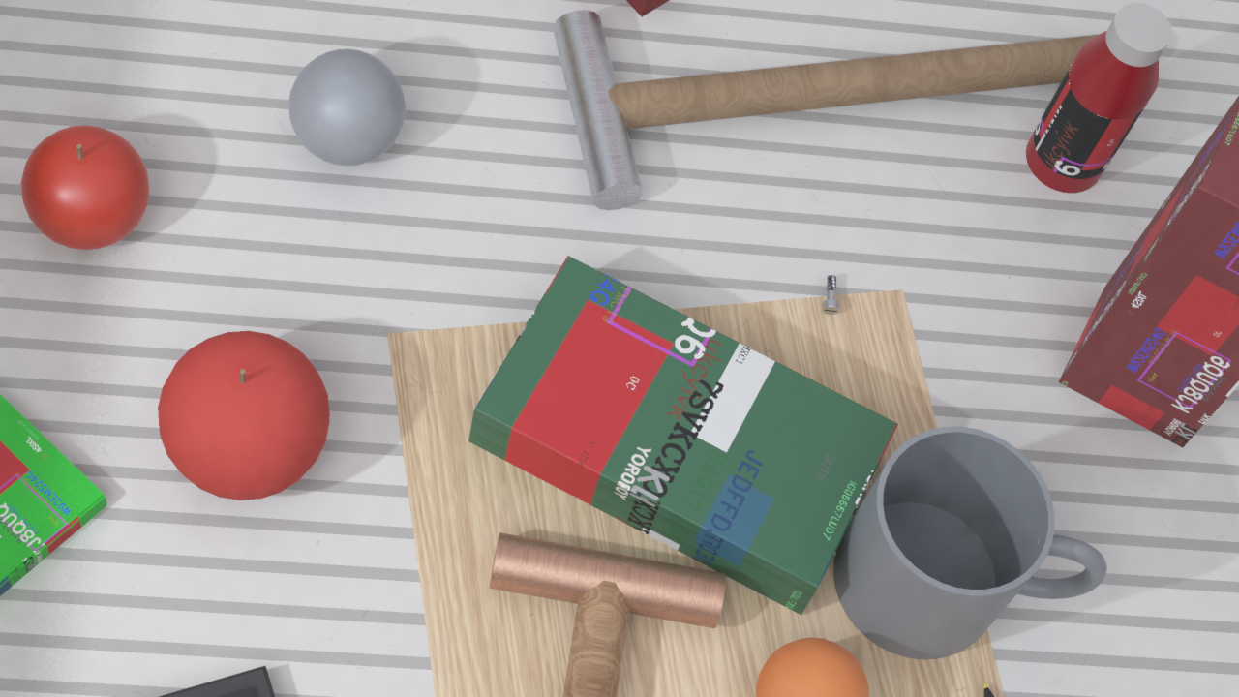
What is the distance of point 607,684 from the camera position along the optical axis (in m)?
1.010

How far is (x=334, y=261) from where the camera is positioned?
1.118m

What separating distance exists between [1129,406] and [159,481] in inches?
19.41

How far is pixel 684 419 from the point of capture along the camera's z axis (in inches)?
41.73

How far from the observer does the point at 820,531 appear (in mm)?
1043

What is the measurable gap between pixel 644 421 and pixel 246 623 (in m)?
0.212

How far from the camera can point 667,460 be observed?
1049mm

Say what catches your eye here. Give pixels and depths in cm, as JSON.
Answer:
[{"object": "hammer", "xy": [767, 91], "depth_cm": 117.3}, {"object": "bolt", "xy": [831, 300], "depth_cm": 113.6}]

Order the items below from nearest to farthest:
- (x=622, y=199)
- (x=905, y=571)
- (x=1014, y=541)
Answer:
1. (x=905, y=571)
2. (x=1014, y=541)
3. (x=622, y=199)

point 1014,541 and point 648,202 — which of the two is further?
point 648,202

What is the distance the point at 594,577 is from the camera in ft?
3.383

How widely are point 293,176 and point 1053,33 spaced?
442 millimetres

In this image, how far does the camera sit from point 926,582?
984 mm

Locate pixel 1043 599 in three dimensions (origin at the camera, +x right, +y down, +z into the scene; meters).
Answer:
(0.211, 0.125, 1.086)

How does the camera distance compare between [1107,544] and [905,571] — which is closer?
[905,571]

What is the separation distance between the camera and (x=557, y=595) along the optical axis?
3.397 ft

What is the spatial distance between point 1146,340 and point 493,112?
363mm

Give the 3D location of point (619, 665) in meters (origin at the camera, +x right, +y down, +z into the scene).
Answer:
(0.000, 0.149, 1.021)
